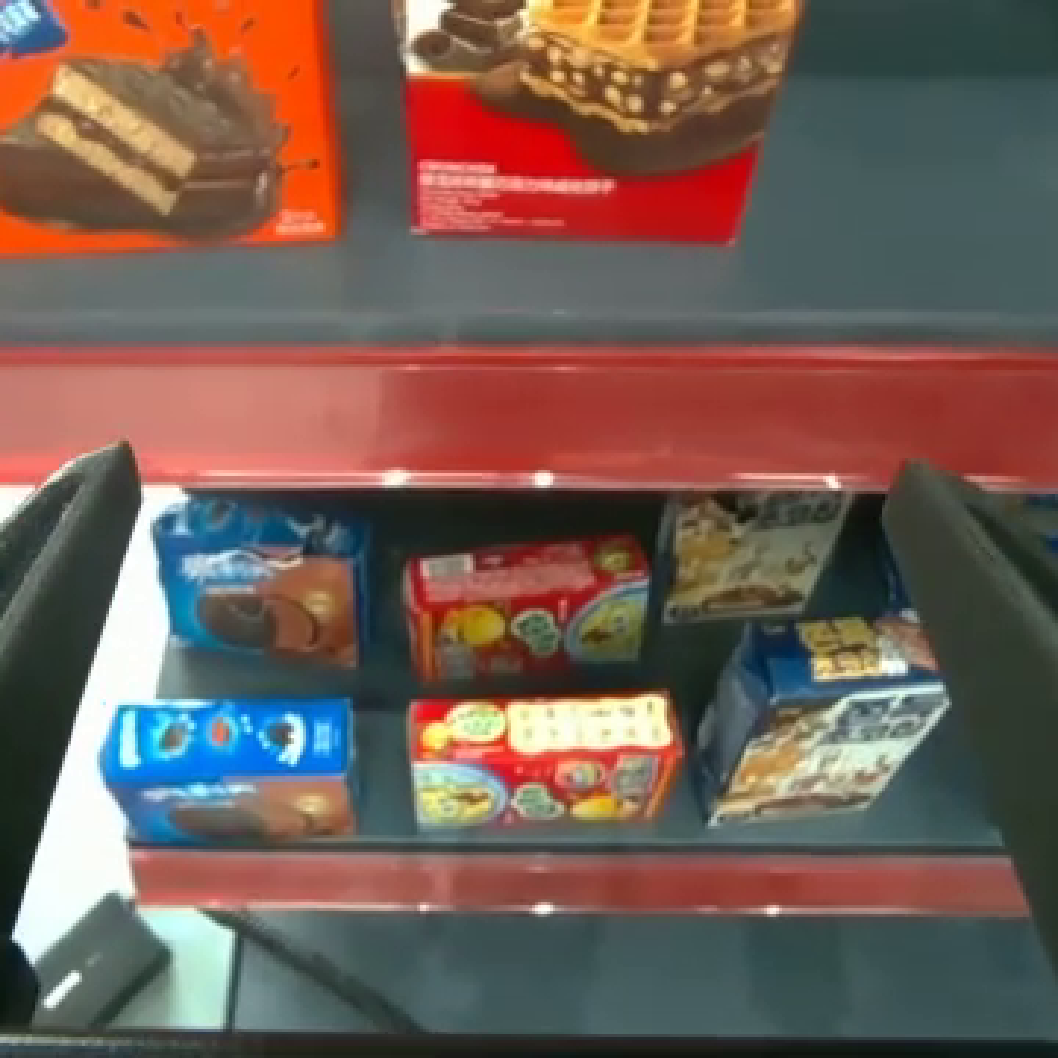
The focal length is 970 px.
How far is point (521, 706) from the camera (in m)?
0.584
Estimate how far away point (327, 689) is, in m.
0.703
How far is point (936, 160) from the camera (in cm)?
32.2
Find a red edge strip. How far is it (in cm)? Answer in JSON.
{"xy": [633, 415], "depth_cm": 27.3}
